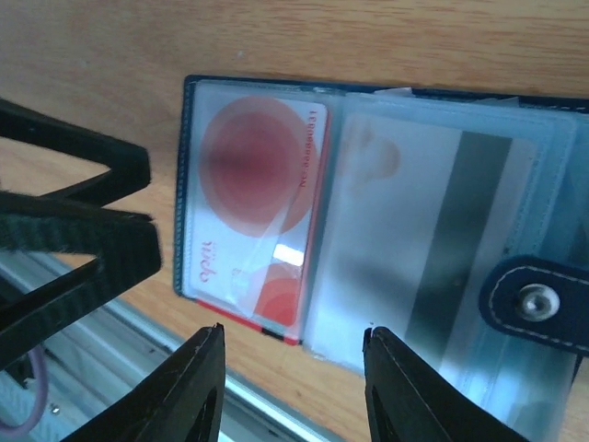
Query: I want to know how far point (x=265, y=141) is from the camera. Measure in centimeters. No need to be exact.
Result: Approximately 13 cm.
Query: Depth to point (x=486, y=343), please. Measure in centimeters. No need to be exact.
Result: Approximately 11 cm.
Query: how far away is point (x=389, y=90) from point (x=440, y=188)
Measure in centimeters. No need to be exact.
Result: Approximately 4 cm.
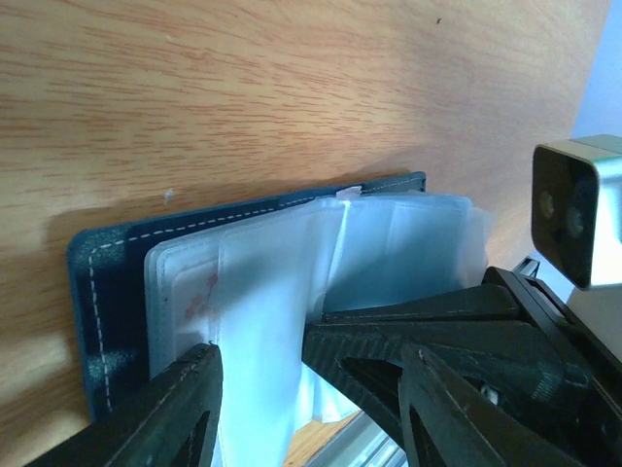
Query: I want to know how far point (x=289, y=185) is from the camera. Measure in centimeters. No need to be exact.
Result: Approximately 12 cm.
Query: Depth to point (x=576, y=412), please. Measure in centimeters. No need to be exact.
Result: Approximately 11 cm.
Query: how far away is point (x=596, y=212) from point (x=299, y=334)
Measure in centimeters. No need to be exact.
Result: Approximately 10 cm.
